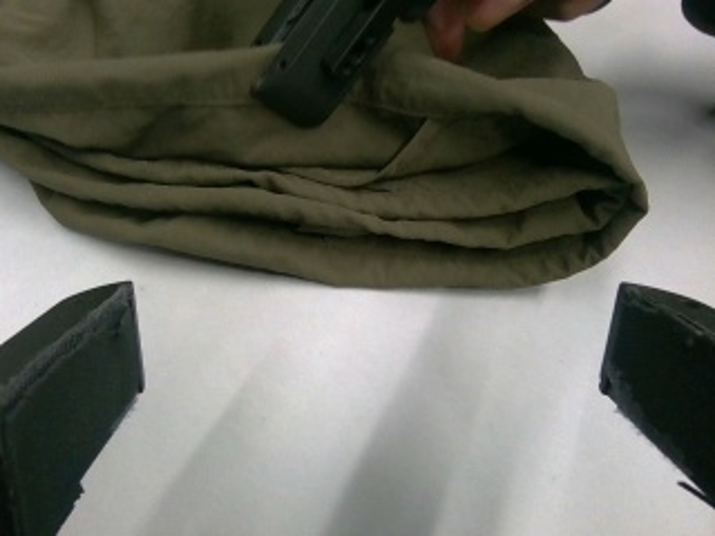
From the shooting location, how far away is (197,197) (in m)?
0.149

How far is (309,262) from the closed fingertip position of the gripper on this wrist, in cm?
4.9

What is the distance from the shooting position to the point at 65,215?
5.82 inches

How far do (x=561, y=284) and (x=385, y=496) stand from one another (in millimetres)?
103

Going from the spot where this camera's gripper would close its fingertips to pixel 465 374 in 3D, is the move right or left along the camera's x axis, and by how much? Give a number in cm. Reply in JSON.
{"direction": "right", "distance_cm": 3.1}

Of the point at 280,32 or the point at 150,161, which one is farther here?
the point at 150,161

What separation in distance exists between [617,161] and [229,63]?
0.117 meters

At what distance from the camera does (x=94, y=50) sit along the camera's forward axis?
173mm

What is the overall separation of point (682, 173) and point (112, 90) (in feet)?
0.820

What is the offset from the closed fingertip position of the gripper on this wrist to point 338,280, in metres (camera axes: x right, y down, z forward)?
(-0.009, -0.004, 0.045)

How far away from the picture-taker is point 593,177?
15.9 centimetres

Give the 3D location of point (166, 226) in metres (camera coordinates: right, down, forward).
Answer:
(-0.060, -0.013, 0.148)

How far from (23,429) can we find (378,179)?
5.12 inches

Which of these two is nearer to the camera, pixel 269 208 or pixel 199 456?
pixel 199 456

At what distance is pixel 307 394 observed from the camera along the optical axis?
137 millimetres

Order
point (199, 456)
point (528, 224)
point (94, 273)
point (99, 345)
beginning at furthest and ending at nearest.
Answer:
1. point (528, 224)
2. point (94, 273)
3. point (199, 456)
4. point (99, 345)

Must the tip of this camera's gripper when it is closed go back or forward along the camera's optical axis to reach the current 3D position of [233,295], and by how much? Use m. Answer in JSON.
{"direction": "forward", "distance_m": 0.035}

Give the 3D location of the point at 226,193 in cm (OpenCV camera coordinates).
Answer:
(-4.1, -2.4, 15.1)

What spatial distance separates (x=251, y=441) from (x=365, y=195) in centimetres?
8.5

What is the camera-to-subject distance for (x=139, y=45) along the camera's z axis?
173mm

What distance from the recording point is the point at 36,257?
141 millimetres

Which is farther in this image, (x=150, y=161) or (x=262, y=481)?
(x=150, y=161)

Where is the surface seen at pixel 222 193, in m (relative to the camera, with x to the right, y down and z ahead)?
(-0.043, -0.024, 0.151)

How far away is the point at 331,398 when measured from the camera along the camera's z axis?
13.8cm

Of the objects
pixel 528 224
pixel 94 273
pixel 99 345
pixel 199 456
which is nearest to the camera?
pixel 99 345

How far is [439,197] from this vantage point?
0.539 ft

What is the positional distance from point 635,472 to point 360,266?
102mm
